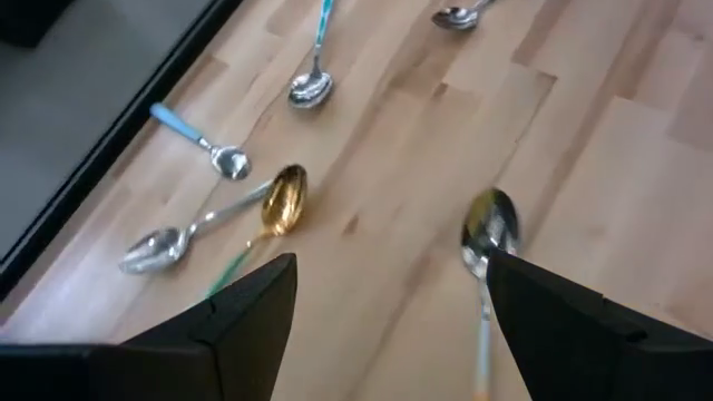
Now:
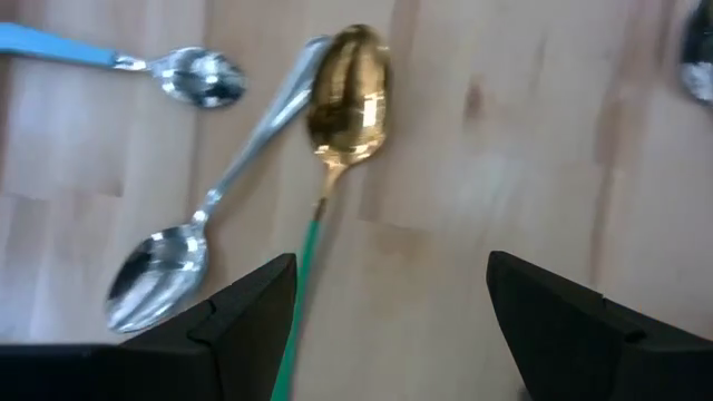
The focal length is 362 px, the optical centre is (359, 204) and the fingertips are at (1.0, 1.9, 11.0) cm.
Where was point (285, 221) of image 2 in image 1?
[230, 248]
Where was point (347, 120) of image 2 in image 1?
[275, 211]
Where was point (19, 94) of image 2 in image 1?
[153, 138]
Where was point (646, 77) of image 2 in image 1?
[451, 248]
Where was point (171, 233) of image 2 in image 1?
[173, 230]
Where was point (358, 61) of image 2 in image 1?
[286, 185]
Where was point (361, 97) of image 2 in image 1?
[285, 203]
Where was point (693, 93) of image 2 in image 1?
[469, 268]
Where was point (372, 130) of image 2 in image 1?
[284, 221]
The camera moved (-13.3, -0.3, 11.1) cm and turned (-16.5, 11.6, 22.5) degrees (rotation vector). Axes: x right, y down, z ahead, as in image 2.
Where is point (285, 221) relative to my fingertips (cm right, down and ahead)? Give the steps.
Same point in image 1: (230, 248)
Lens distortion: small
Corrected for the turn = (230, 248) rotated by (16.5, -11.6, -22.5) degrees = (153, 210)
Parallax in x = 153 - 285 = -132 px
Pixels from centre = 153 - 359 = -206 px
Depth = (focal length * move right - pixels from centre * move ahead) / parallax = (362 * (-13.3) - (-206) * 11.1) / (-132) = (-4814.6 - (-2286.6)) / (-132) = -2528 / (-132) = 19.2 cm
Right of the camera = (x - centre x) * depth / focal length = (285 - 359) * 19.2 / 362 = -3.9 cm
Down from the camera = (y - centre y) * depth / focal length = (221 - 204) * 19.2 / 362 = 0.9 cm
Offset = (right, down, depth) - fingertips = (-3.9, 0.9, 19.2) - (1.0, 1.9, 11.0) = (-4.9, -1.0, 8.2) cm
Between the fingers? no
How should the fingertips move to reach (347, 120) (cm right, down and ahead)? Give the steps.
Same point in image 1: (275, 211)
Lens distortion: small
Corrected for the turn = (275, 211) rotated by (16.5, -11.6, -22.5) degrees = (180, 154)
Parallax in x = 180 - 347 = -167 px
Pixels from centre = 180 - 359 = -179 px
Depth = (focal length * move right - pixels from centre * move ahead) / parallax = (362 * (-13.3) - (-179) * 11.1) / (-167) = (-4814.6 - (-1986.9)) / (-167) = -2827.7 / (-167) = 16.9 cm
Right of the camera = (x - centre x) * depth / focal length = (347 - 359) * 16.9 / 362 = -0.6 cm
Down from the camera = (y - centre y) * depth / focal length = (120 - 204) * 16.9 / 362 = -3.9 cm
Offset = (right, down, depth) - fingertips = (-0.6, -3.9, 16.9) - (1.0, 1.9, 11.0) = (-1.6, -5.8, 5.9) cm
Between the fingers? no
